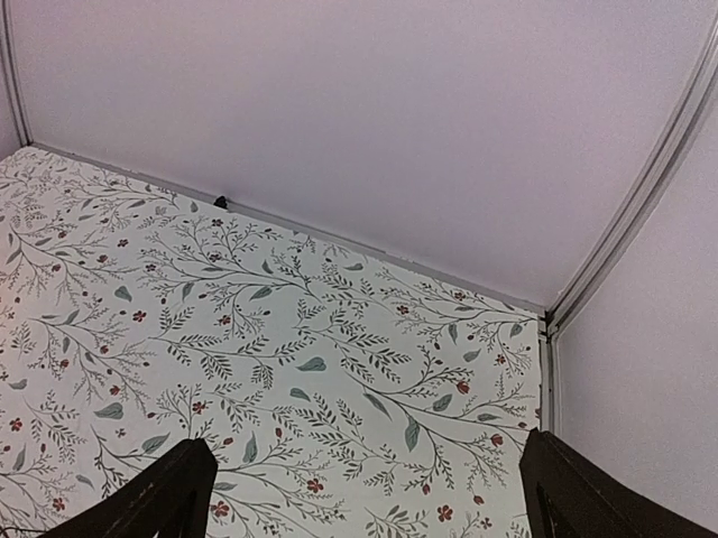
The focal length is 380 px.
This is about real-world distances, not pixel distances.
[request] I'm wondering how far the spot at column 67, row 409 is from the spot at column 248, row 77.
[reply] 18.1 in
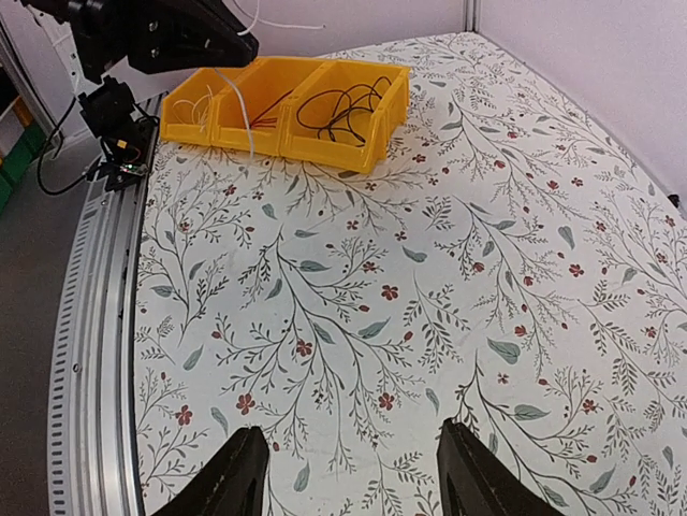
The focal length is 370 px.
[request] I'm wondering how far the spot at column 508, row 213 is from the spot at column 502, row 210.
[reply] 0.3 in
